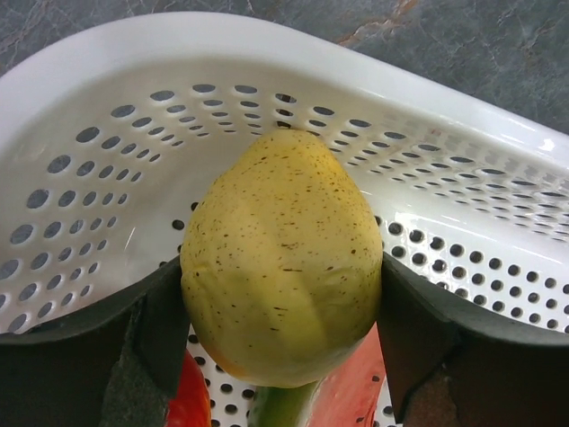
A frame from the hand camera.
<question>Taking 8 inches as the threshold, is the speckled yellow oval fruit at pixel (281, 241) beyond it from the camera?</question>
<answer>No.</answer>
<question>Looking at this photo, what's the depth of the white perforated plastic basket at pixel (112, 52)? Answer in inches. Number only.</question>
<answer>3.3</answer>
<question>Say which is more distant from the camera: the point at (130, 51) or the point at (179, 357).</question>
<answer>point at (179, 357)</answer>
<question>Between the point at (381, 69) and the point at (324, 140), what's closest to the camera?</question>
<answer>point at (381, 69)</answer>
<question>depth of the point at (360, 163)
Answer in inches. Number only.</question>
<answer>5.9</answer>
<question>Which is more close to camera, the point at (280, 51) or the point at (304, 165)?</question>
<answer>point at (280, 51)</answer>
